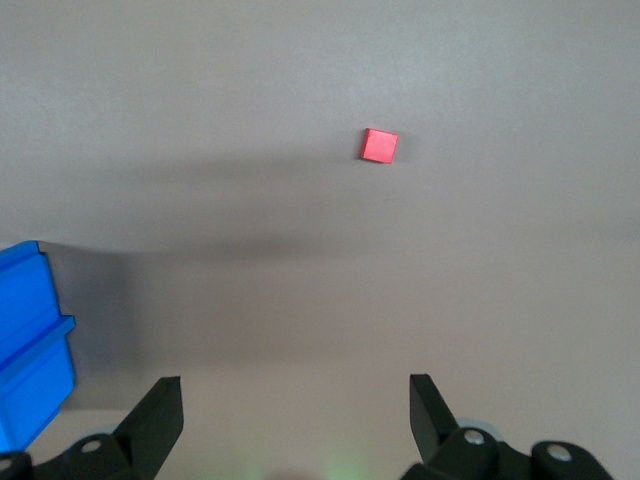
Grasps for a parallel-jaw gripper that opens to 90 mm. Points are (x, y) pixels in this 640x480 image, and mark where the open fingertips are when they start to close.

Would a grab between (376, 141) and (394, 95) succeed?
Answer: No

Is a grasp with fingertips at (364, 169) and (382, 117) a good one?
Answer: Yes

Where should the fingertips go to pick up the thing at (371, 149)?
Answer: [[355, 140], [399, 150]]

